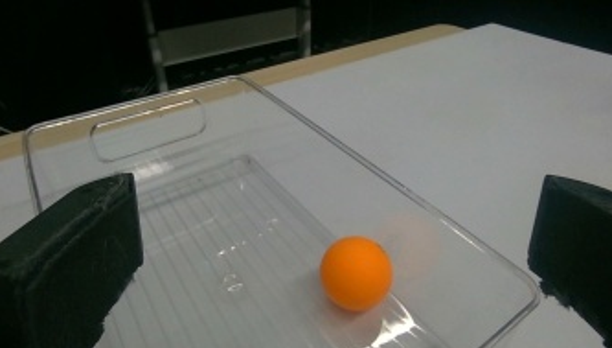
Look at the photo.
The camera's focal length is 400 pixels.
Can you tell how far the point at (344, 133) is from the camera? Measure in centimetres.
41 centimeters
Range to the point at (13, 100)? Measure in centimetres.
125 centimeters
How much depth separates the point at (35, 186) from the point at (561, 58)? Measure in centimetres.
38 centimeters
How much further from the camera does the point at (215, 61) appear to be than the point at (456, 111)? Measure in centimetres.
171 centimeters
